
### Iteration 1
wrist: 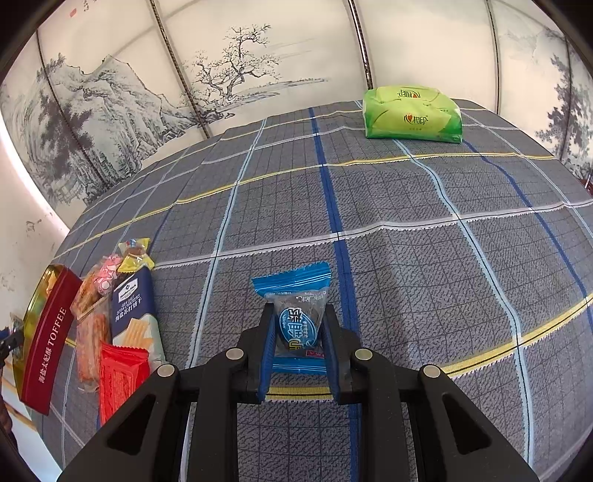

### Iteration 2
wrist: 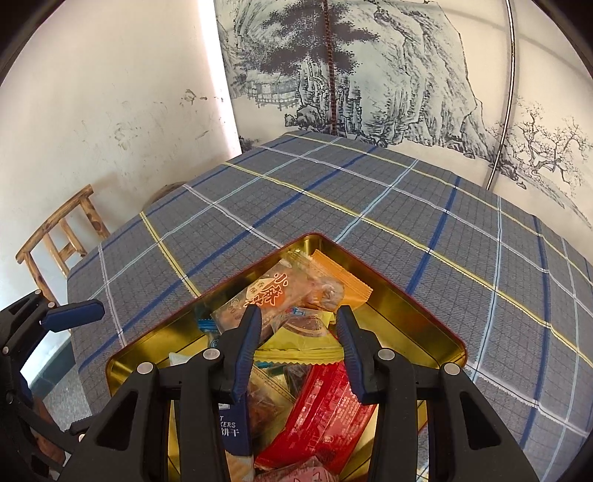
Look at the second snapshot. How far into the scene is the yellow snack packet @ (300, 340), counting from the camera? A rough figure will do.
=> 0.11 metres
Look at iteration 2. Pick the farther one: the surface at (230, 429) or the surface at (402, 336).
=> the surface at (402, 336)
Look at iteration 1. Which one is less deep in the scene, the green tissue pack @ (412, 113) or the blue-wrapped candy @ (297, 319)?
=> the blue-wrapped candy
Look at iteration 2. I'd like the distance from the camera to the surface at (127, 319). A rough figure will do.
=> 0.21 metres
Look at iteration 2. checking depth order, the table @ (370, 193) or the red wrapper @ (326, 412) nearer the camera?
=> the red wrapper
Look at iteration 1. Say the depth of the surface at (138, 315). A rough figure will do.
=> 0.15 metres
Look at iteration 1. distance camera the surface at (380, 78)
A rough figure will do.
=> 0.45 metres
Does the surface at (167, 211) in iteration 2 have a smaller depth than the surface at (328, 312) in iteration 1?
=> no
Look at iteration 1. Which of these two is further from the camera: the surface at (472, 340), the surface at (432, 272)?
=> the surface at (432, 272)
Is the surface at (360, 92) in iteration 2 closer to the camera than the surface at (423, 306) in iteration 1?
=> no
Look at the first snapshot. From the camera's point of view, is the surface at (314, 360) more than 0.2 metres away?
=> no
